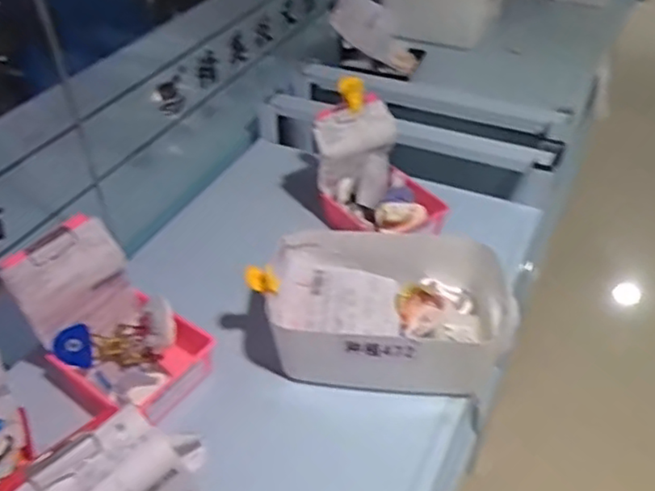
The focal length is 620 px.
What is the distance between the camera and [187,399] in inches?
33.68

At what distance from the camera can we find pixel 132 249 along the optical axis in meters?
1.121

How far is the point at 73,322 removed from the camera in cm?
84.7

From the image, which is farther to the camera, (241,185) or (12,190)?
(241,185)

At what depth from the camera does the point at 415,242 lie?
96.8cm

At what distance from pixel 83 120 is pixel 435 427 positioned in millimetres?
671

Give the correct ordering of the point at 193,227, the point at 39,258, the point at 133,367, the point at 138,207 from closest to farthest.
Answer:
the point at 39,258
the point at 133,367
the point at 193,227
the point at 138,207

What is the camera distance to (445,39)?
1.707 m

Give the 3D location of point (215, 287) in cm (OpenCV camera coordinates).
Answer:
(-20.3, 7.7, 111.2)

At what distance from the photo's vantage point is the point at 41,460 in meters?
0.555

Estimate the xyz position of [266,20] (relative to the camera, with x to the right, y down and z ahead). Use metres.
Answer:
(-0.131, -0.481, 1.316)

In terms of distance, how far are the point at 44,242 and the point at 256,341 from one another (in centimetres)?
32.6

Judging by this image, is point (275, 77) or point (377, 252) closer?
point (377, 252)

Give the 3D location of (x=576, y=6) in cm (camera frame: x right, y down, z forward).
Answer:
(80.7, -77.6, 205.7)

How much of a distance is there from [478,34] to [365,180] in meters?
0.866

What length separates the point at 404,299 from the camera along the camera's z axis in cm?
90.5

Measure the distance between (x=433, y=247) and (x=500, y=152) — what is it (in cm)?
28.7

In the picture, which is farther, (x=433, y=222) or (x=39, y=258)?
(x=433, y=222)

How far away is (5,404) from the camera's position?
73.5 centimetres

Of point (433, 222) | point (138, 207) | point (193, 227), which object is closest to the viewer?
point (433, 222)

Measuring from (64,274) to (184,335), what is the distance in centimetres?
18.1

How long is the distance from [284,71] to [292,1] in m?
0.195

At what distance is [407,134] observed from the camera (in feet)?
3.694
